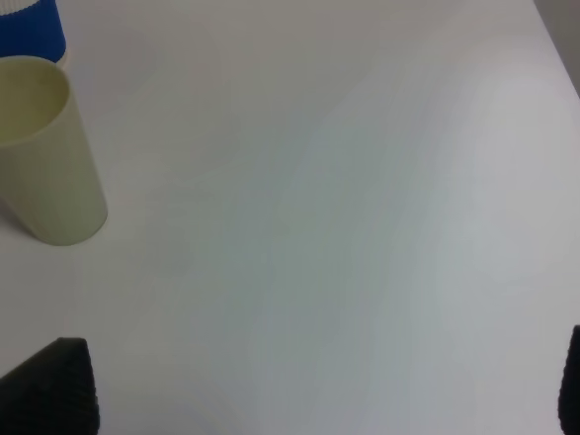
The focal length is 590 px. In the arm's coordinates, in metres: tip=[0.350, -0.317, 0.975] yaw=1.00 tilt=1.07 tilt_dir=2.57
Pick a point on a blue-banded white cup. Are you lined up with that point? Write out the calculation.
Blue-banded white cup: pixel (29, 22)
Spot straight below the gripper: below the picture
Gap right in the picture ≈ -0.209 m
Gap up in the picture ≈ 0.341 m
Picture right, in the arm's axes = (cos(yaw), sin(yaw)) = (cos(1.00), sin(1.00)) = (0.540, 0.841)
Picture up, in the arm's axes = (-sin(yaw), cos(yaw)) = (-0.841, 0.540)
Move = gap right × picture right + gap up × picture up = -0.209 × (0.540, 0.841) + 0.341 × (-0.841, 0.540) = (-0.400, 0.008) m
Goal = tip + move = (0.350, -0.317) + (-0.400, 0.008) = (-0.050, -0.309) m
Length of the move = √((-0.400)² + 0.008²) = 0.400 m
Lined up (within 0.02 m)? 0.400 ≥ 0.02, so no
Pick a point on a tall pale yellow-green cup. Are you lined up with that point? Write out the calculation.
Tall pale yellow-green cup: pixel (44, 148)
Spot straight below the gripper: below the picture
Gap right in the picture ≈ -0.148 m
Gap up in the picture ≈ 0.188 m
Picture right, in the arm's axes = (cos(yaw), sin(yaw)) = (cos(1.00), sin(1.00)) = (0.540, 0.841)
Picture up, in the arm's axes = (-sin(yaw), cos(yaw)) = (-0.841, 0.540)
Move = gap right × picture right + gap up × picture up = -0.148 × (0.540, 0.841) + 0.188 × (-0.841, 0.540) = (-0.238, -0.023) m
Goal = tip + move = (0.350, -0.317) + (-0.238, -0.023) = (0.112, -0.340) m
Length of the move = √((-0.238)² + (-0.023)²) = 0.239 m
Lined up (within 0.02 m)? 0.239 ≥ 0.02, so no
